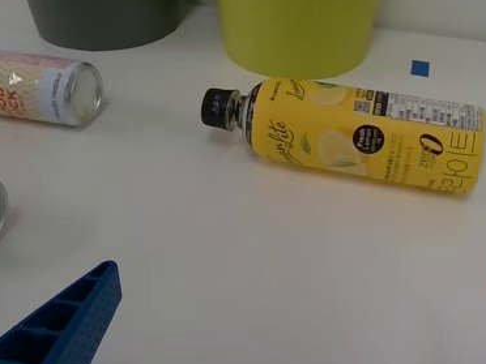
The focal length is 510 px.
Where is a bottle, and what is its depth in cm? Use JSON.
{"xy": [370, 135], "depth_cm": 35.1}
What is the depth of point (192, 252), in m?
0.315
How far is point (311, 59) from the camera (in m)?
0.508
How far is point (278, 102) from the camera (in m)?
0.363
